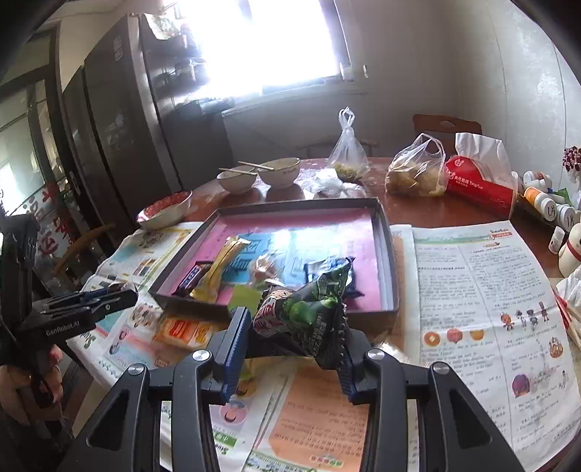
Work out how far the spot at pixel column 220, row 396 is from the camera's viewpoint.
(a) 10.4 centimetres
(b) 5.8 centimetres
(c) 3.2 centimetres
(b) 5.8 centimetres
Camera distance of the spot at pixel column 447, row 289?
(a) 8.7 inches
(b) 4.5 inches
(a) 8.7 inches
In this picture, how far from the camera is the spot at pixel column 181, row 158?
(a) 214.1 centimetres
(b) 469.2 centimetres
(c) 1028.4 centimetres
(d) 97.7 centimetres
(d) 97.7 centimetres
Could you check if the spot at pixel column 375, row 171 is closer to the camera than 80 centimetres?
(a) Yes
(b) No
(a) Yes
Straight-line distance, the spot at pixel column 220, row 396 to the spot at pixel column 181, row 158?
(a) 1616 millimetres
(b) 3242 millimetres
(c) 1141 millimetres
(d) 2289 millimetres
(c) 1141 millimetres
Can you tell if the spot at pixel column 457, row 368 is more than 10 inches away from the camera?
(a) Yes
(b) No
(b) No
